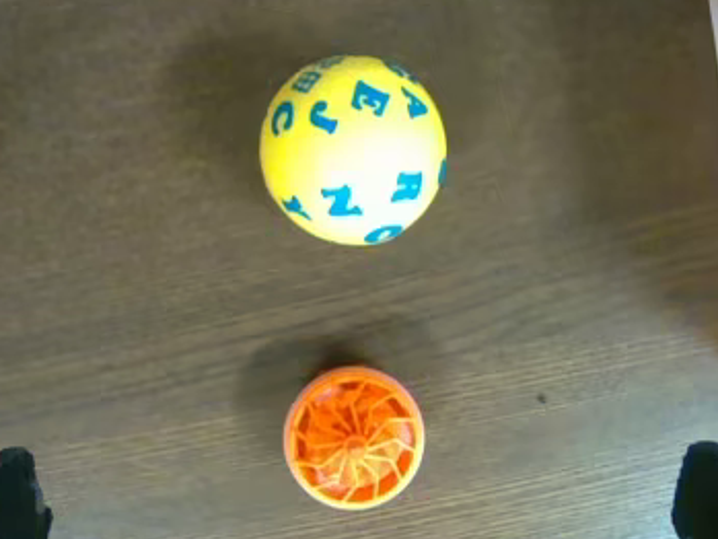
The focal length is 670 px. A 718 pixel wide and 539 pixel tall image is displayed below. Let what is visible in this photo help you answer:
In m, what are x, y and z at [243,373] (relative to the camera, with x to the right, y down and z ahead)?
(-0.046, 0.042, 0.271)

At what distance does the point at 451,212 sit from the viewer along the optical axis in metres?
0.274

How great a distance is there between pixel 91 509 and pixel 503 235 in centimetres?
19.9

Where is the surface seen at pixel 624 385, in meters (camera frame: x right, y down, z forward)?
(0.109, 0.048, 0.275)

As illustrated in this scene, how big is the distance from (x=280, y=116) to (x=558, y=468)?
0.585 feet

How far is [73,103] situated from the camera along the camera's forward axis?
27.1 centimetres

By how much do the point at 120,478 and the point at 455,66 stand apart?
215 millimetres

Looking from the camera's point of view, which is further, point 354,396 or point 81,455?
point 81,455

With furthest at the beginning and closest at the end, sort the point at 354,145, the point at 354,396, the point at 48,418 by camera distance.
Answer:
the point at 48,418, the point at 354,396, the point at 354,145

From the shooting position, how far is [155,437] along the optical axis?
0.270 m

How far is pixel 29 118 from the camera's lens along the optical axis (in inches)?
10.63

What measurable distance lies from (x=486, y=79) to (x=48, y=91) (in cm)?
18.0

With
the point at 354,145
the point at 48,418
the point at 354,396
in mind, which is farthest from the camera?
the point at 48,418

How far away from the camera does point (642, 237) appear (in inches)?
10.85

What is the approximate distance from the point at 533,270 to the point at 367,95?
10.9 cm

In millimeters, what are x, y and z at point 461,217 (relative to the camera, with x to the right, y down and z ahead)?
(42, -22, 274)

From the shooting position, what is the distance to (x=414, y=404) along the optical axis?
0.252 m

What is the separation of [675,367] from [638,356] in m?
0.016

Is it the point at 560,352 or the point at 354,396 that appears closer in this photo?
the point at 354,396

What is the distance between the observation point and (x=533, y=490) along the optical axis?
274mm

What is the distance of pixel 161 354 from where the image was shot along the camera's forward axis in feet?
0.888

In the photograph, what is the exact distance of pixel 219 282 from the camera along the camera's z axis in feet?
0.890

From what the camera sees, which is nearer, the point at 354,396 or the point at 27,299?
the point at 354,396
